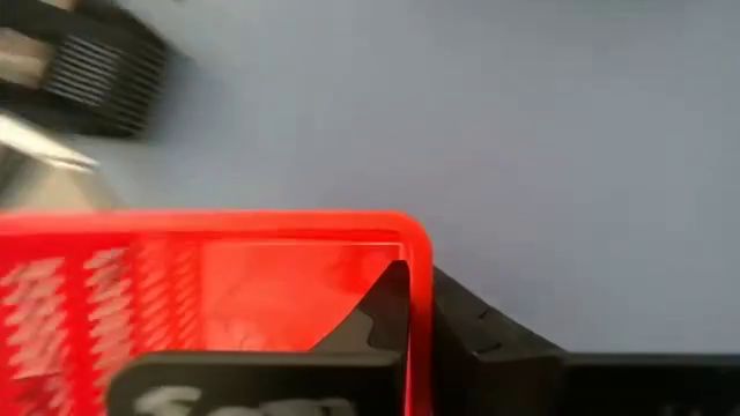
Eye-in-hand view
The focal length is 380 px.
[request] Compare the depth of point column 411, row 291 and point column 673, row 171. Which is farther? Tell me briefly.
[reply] Point column 673, row 171 is more distant.
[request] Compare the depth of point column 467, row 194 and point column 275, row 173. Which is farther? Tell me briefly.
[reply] Point column 275, row 173 is more distant.
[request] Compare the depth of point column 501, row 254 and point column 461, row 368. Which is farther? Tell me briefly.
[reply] Point column 501, row 254 is more distant.
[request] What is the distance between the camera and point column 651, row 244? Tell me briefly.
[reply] 143mm or so.
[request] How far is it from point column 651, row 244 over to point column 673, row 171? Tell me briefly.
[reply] About 29mm.
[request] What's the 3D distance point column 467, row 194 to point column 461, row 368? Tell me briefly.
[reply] approx 125mm
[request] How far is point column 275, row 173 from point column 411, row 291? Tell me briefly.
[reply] My estimate is 180mm.
